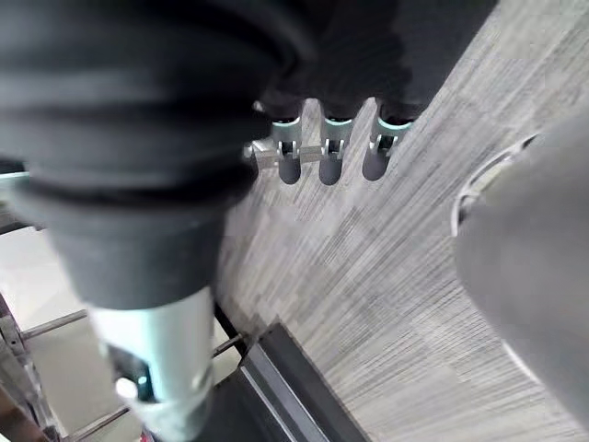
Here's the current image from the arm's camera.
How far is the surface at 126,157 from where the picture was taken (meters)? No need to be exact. 0.05 m
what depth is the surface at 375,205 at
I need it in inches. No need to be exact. 27 in
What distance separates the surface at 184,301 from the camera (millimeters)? 72 mm
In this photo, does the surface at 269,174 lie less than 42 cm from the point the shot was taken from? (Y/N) N
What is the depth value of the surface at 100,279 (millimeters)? 62 mm
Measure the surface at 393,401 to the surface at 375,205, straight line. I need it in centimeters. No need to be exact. 59 cm
